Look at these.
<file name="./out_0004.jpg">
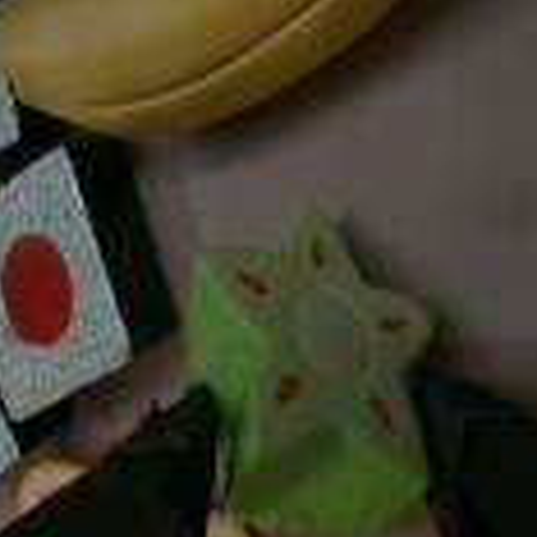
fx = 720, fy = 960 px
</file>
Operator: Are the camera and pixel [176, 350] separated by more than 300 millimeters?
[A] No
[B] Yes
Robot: [A]
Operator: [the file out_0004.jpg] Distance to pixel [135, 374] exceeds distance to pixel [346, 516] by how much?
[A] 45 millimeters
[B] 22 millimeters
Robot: [A]
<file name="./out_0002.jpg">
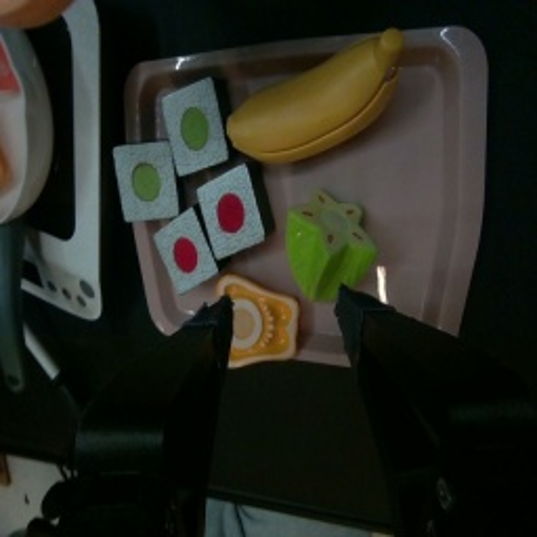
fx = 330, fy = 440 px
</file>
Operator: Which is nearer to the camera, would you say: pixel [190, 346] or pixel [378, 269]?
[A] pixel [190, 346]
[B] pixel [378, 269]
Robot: [A]
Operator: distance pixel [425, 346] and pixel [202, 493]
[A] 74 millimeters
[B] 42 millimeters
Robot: [A]
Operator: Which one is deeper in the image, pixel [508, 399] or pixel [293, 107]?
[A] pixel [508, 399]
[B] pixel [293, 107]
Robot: [B]
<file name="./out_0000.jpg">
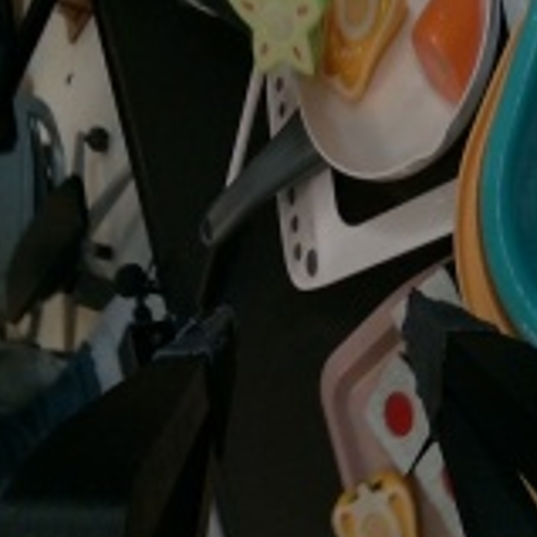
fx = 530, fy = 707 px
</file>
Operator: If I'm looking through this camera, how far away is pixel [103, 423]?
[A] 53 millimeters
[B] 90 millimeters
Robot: [B]
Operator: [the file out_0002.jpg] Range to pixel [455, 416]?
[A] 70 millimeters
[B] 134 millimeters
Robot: [A]
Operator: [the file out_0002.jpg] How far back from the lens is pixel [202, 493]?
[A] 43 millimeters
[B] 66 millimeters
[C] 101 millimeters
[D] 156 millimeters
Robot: [C]
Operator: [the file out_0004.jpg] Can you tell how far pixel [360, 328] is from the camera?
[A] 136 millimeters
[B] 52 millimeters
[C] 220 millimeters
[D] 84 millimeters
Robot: [A]
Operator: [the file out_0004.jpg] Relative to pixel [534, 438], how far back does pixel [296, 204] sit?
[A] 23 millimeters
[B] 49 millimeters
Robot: [B]
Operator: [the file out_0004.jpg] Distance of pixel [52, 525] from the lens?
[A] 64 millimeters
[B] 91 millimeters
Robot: [B]
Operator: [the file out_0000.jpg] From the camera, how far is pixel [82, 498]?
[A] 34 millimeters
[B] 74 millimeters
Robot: [B]
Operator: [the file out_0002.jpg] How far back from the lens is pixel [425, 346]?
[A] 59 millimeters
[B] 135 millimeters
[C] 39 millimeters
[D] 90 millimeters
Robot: [D]
